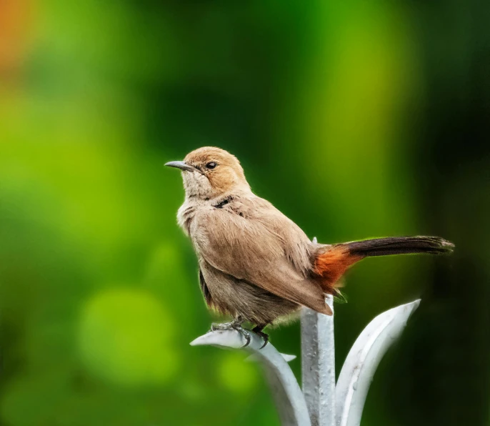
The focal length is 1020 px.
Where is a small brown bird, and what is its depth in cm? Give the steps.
Position in the image: (263, 248)
Endpoints: (180, 211), (448, 252)
Size in the image = sqrt((448 - 180)^2 + (252 - 211)^2) = 271 px
True size ≈ 14.5 cm
Distance from the camera = focal length * true size / size in the image = 1020 * 14.5 / 271 = 54.6 cm
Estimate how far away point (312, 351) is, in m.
0.48
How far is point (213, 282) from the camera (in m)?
0.55
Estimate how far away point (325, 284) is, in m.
0.53
